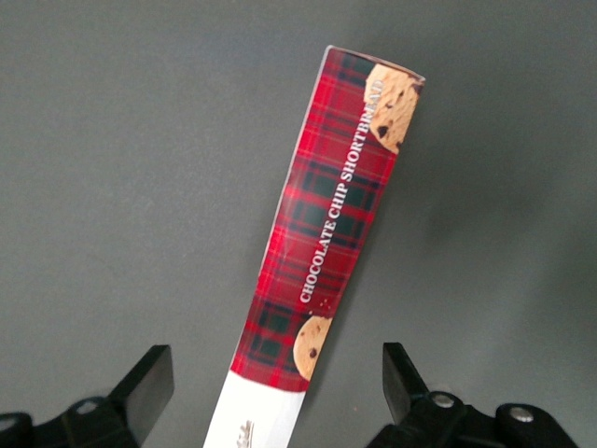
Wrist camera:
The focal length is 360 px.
(1) i need the depth for the plaid box near [326, 244]
(Unit: cm)
Solution: 15.0 cm
(2) Of the two, the point at [240, 392] and the point at [421, 31], which is closest to the camera?
Solution: the point at [240, 392]
(3) Estimate, in the real 3D scene, the distance from the plaid box near [326, 244] to the point at [443, 263]. (Unit: cm)
Solution: 12.7 cm
(4) How far is the point at [108, 215] away from the point at [77, 225]? (Unit: cm)
Solution: 2.1 cm
(5) From this vantage point, how far off is the point at [77, 225]? (Unit: cm)
Solution: 23.1 cm
(6) Report the depth value at the point at [201, 146]. (Unit: cm)
Solution: 22.1 cm
(7) How far back from the lens is the point at [443, 263]? (Unit: cm)
Solution: 24.2 cm
